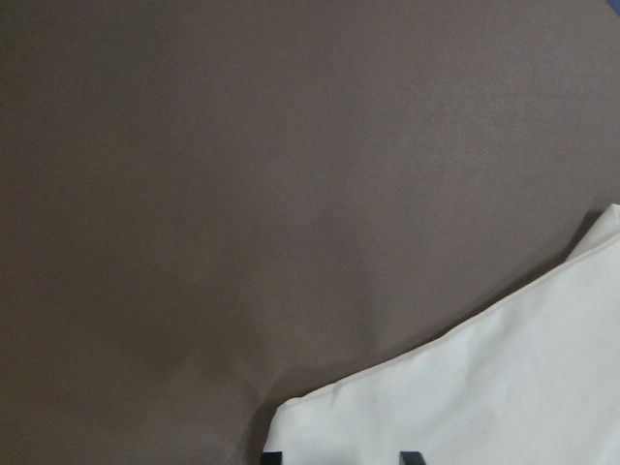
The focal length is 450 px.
What is the true 3D distance from the spot at pixel (167, 372) to the spot at pixel (304, 77)? Roughly is fine.
Answer:
12cm.
What is the distance between the spot at pixel (493, 445) and the spot at pixel (183, 257), measured point to point? Roughly is fine.
Answer:
15cm.
What distance separates the spot at pixel (304, 77) from the camera? Roughly is fine.
Answer:
18cm.
Tell me how far it is between the spot at pixel (149, 303) and the spot at pixel (198, 235). Roughly is fine.
Answer:
3cm.
Give me the range from the camera to the spot at pixel (183, 257). Roughly is fine.
Answer:
16cm.
What distance is the spot at pixel (167, 372) from the camera at? Roughly is fine.
Answer:
16cm.
What depth would a depth sensor at the camera report for the spot at pixel (198, 235)? Roughly is fine.
Answer:
17cm.
what is distance of the spot at pixel (286, 237) to the camera
Roughly is fine.
Answer:
17cm.
